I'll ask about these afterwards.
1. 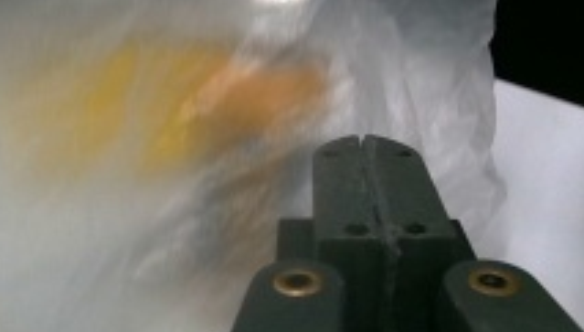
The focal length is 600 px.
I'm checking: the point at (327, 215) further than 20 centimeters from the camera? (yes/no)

No

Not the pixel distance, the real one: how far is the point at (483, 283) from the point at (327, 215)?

Approx. 2.5 centimeters

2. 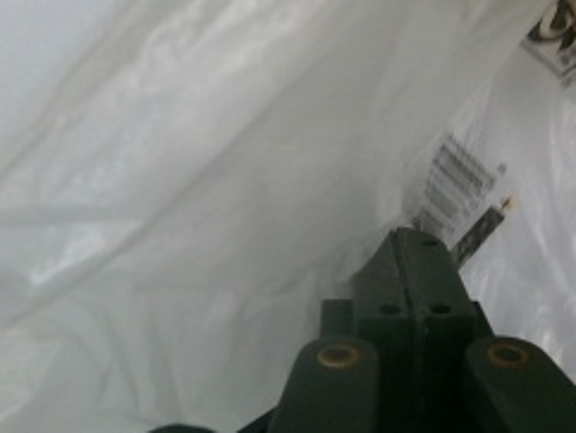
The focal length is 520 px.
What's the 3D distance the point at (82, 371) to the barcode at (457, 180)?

Approx. 10.6 centimeters

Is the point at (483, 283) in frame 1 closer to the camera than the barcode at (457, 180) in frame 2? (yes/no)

Yes

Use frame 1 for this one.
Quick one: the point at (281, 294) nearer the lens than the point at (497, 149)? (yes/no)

Yes

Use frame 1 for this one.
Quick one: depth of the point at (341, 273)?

Approx. 8.2 centimeters

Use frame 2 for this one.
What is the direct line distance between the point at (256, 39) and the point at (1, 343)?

Approx. 9.5 centimeters

